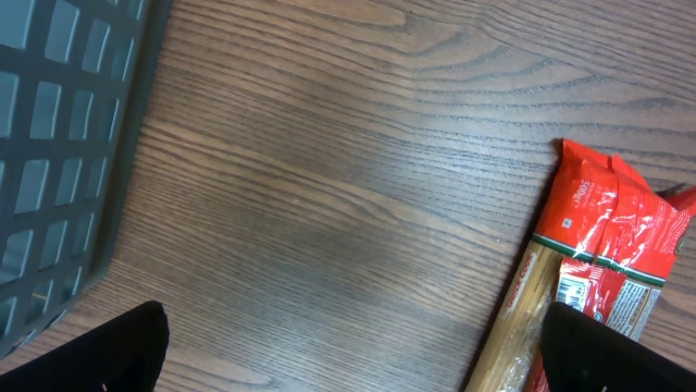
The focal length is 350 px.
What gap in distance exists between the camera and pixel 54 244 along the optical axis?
18.7 cm

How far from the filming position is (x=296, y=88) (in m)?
0.246

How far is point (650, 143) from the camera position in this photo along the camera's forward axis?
23.7cm

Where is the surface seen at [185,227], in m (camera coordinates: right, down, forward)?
(-0.122, 0.022, 0.260)

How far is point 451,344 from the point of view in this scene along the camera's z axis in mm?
257

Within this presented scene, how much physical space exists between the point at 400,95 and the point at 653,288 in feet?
0.641

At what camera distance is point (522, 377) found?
0.226m

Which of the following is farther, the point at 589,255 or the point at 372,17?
the point at 372,17

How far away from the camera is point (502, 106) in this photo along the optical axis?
0.240 meters

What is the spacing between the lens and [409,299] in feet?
0.840

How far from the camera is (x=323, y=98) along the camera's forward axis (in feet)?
0.807

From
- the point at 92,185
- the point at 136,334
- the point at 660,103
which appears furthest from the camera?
the point at 660,103

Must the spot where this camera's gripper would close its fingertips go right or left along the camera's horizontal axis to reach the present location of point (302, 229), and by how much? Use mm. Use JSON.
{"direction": "left", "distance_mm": 33}

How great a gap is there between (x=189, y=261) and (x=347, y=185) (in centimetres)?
13.1

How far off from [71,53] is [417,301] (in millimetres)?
246

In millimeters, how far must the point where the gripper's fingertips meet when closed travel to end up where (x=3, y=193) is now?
156

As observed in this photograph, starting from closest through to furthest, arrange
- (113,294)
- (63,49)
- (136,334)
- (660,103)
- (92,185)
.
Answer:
(136,334) → (63,49) → (92,185) → (660,103) → (113,294)

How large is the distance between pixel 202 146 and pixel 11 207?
11.7 cm

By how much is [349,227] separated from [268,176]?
0.068 m

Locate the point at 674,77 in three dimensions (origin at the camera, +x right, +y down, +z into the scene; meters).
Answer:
(0.216, -0.079, 0.232)

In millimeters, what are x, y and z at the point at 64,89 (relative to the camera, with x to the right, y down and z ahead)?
(-134, -50, 164)

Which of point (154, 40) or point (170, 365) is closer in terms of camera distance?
point (154, 40)

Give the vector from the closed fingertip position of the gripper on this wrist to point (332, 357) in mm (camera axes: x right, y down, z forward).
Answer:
(-12, 87, 168)

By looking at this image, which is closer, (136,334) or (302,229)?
(136,334)

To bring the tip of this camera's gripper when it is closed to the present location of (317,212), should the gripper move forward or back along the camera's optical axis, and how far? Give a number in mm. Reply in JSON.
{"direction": "forward", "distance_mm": 158}

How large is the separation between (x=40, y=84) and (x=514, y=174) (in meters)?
0.266

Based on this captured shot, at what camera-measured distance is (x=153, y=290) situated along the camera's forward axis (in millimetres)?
266
